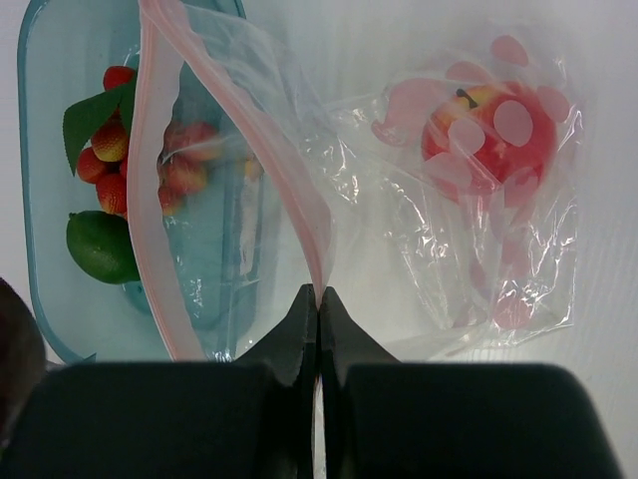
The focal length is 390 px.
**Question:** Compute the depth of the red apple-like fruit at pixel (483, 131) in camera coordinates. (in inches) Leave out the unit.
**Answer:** 11.4

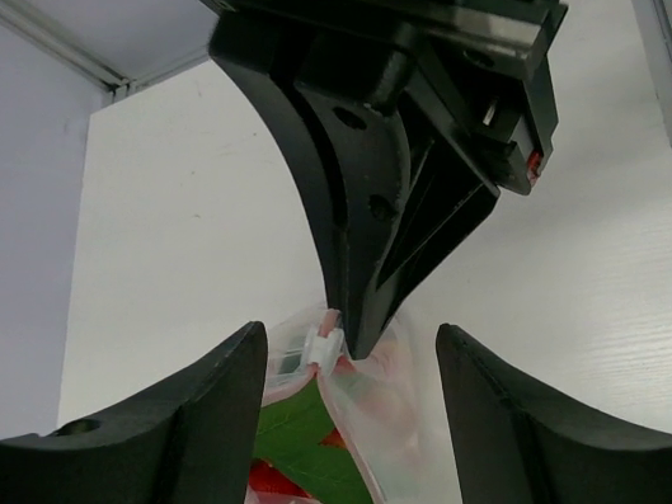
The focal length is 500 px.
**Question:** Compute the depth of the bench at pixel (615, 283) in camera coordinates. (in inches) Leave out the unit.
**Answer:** 14.4

